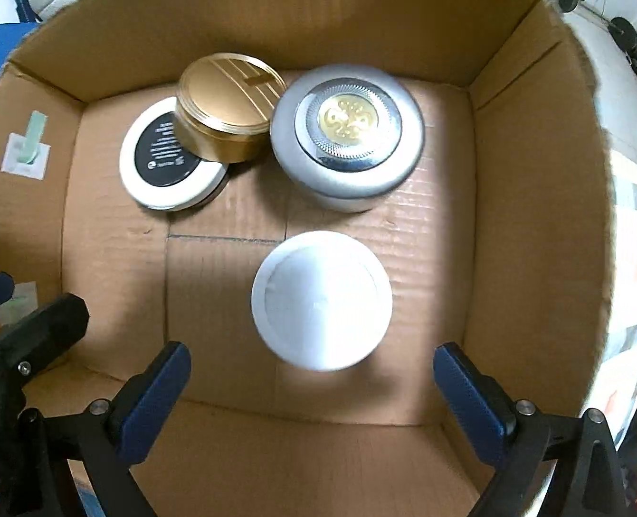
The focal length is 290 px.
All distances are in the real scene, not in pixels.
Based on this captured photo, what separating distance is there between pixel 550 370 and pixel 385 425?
13.6cm

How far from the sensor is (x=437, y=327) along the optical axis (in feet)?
0.62

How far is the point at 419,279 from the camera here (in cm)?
18.8

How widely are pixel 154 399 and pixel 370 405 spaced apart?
0.16m

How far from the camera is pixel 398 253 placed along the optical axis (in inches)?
7.39

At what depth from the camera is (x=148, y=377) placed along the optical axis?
80 mm

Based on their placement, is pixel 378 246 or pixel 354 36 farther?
pixel 378 246

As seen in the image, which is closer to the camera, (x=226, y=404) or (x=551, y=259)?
(x=551, y=259)

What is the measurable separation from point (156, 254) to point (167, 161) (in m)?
0.07

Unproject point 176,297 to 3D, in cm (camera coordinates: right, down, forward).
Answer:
(-9.9, 2.7, 18.9)

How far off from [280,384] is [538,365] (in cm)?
16.1

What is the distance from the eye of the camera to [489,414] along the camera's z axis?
0.215ft

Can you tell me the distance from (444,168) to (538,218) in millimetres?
83

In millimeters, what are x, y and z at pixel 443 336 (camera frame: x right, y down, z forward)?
(88, 54, 188)

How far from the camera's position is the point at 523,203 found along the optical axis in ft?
0.41

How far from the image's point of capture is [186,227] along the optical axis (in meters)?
0.19

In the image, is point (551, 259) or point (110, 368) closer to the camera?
point (551, 259)

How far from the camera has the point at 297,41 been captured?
5.52 inches

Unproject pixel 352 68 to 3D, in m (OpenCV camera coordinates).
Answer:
(0.017, -0.095, 0.124)

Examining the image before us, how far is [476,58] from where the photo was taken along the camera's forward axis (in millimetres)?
132

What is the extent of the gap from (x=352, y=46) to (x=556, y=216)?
0.475ft
